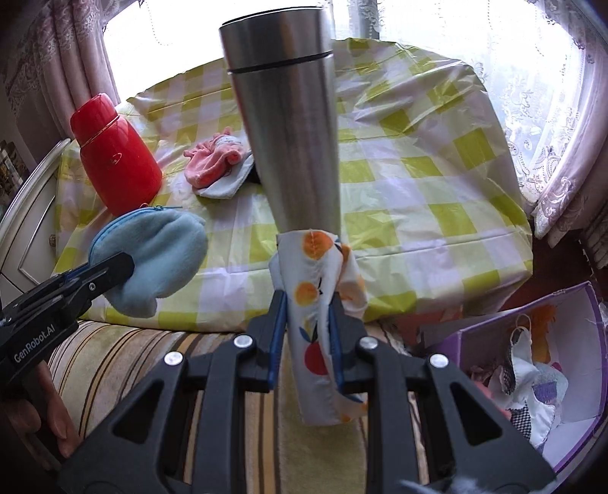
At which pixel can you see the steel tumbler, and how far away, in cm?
[289,126], 12.1 cm

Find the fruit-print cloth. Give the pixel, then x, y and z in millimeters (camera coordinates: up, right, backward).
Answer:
(316, 312), at (-37, 4, -111)

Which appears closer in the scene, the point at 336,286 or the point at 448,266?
the point at 336,286

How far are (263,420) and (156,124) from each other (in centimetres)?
66.1

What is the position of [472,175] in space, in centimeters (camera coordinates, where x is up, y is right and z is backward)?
(9.2, 24.7, -28.0)

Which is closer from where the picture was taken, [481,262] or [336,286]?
[336,286]

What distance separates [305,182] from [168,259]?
4.21 inches

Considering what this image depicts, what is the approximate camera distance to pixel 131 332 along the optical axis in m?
0.198

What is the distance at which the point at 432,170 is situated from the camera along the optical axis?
31.6 cm

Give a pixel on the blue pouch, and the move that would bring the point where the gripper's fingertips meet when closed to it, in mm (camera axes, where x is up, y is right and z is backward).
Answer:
(155, 254), offset (24, -106, -7)

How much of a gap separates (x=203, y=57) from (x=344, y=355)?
2.506ft

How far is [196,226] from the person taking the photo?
6.11 inches

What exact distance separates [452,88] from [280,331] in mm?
426

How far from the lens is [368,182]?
0.311 m

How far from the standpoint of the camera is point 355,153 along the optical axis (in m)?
0.358

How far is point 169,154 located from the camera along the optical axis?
17.45 inches

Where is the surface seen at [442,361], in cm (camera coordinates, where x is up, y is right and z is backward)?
(-4.4, 4.7, -6.3)

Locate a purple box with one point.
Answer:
(585,307)

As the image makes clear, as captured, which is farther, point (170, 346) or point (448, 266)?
point (448, 266)

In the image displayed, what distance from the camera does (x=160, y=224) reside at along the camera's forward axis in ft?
0.469

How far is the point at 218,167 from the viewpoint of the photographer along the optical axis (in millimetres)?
323
